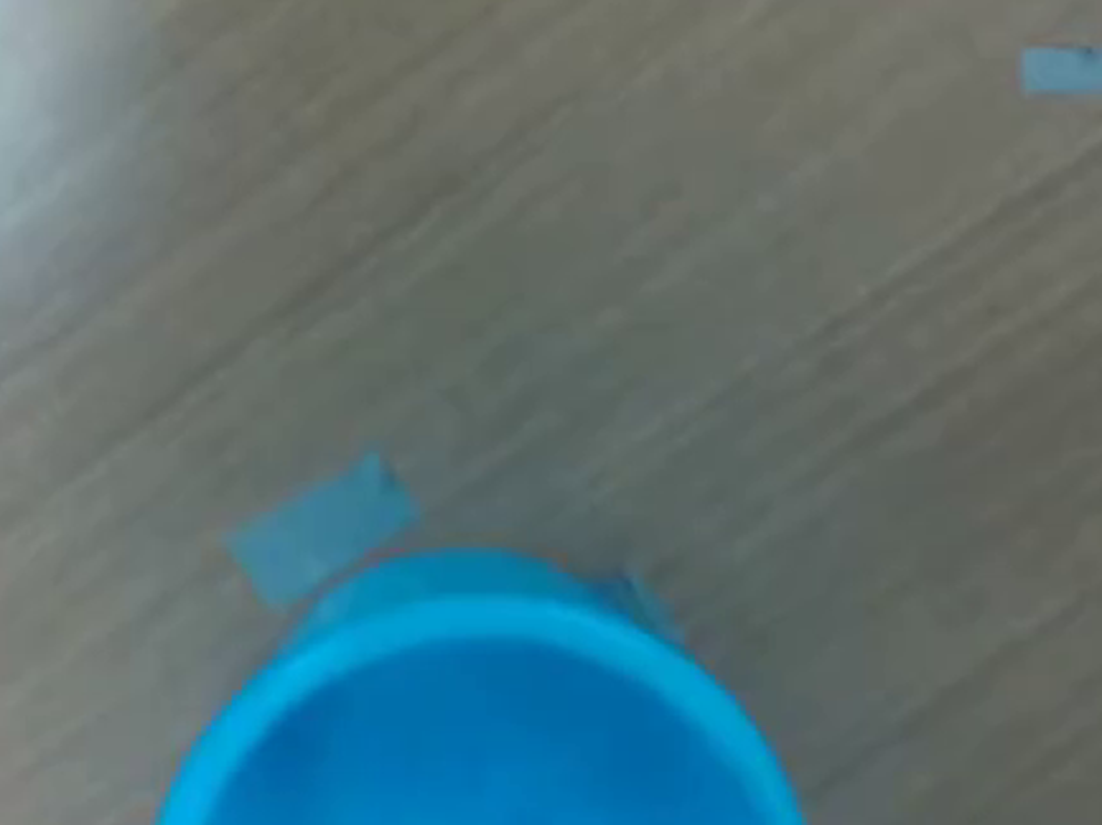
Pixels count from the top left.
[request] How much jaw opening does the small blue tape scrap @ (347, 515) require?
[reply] approx. 0.6in
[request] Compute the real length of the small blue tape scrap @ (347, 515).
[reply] approx. 1.3in
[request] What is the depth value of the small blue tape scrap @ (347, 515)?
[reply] approx. 11.6in
